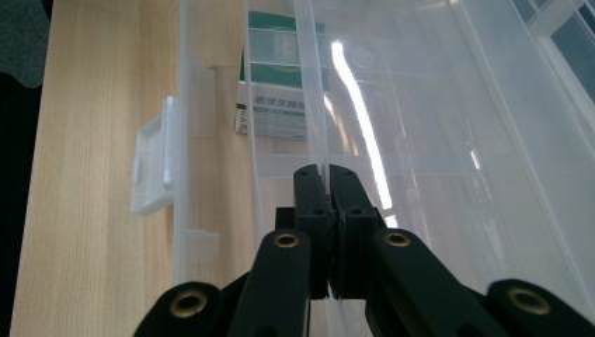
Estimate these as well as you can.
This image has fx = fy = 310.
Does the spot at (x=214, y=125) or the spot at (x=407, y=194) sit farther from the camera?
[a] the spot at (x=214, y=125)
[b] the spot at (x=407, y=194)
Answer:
a
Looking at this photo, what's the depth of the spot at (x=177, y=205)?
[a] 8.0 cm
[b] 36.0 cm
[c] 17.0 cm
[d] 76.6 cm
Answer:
c
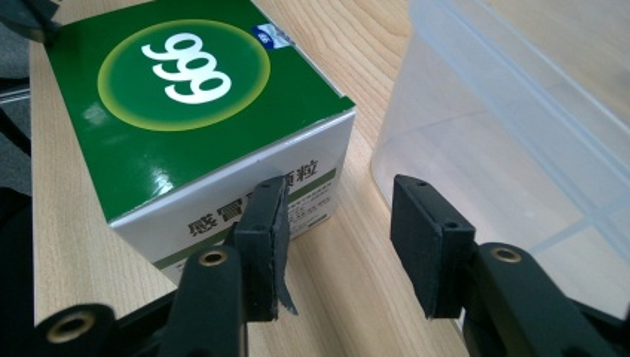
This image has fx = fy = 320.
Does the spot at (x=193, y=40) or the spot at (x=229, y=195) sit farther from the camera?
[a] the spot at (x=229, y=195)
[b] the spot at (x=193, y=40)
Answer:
b
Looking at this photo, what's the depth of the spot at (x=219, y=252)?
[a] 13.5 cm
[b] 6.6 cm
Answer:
b
